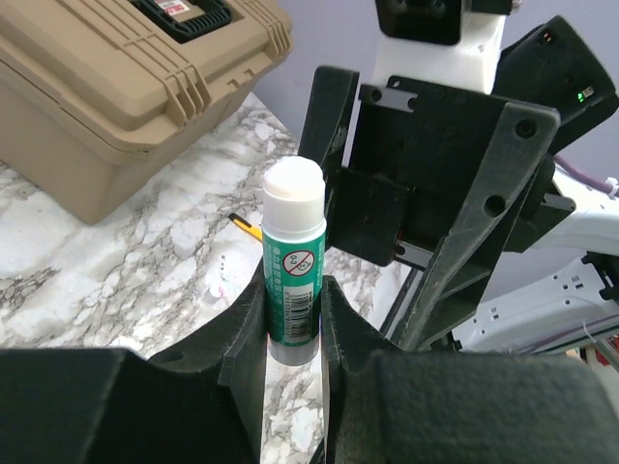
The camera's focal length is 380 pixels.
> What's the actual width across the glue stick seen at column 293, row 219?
0.019 meters.
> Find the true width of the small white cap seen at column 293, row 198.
0.017 meters.
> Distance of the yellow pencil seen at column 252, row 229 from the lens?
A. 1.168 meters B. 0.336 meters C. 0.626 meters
C.
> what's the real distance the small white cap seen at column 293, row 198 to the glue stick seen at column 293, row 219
0.007 meters.
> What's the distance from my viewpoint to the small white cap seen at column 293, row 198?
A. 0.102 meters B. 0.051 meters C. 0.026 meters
A.
